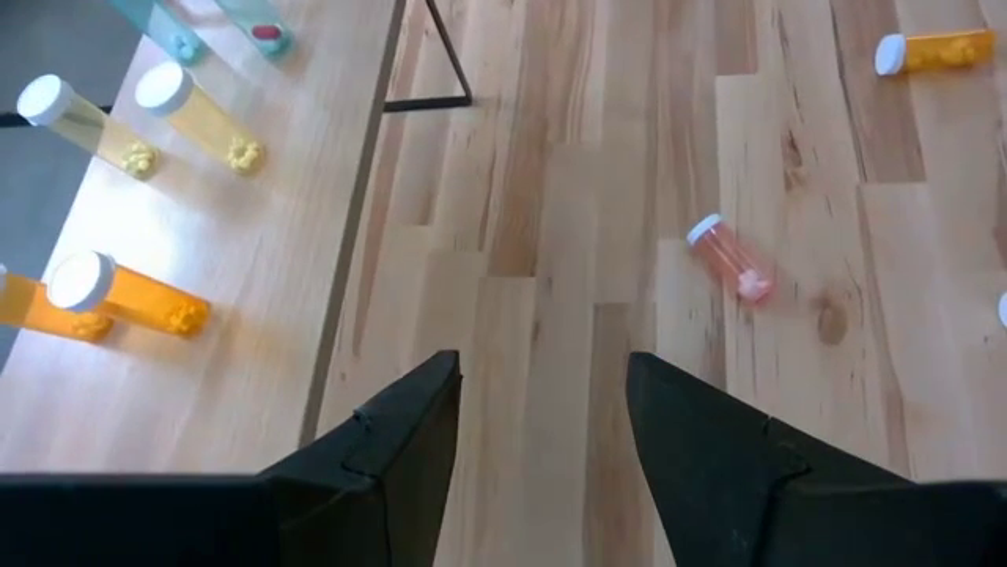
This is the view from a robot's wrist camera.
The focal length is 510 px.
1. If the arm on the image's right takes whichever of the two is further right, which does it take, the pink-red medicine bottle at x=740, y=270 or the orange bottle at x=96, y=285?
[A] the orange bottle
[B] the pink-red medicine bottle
[B]
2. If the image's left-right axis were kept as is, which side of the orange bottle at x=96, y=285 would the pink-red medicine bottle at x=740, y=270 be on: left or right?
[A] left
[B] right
[B]
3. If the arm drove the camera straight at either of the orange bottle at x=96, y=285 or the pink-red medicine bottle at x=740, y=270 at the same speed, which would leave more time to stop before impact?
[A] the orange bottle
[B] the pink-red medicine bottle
[B]
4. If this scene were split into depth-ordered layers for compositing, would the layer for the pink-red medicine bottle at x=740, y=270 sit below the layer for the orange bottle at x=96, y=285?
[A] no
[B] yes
[B]
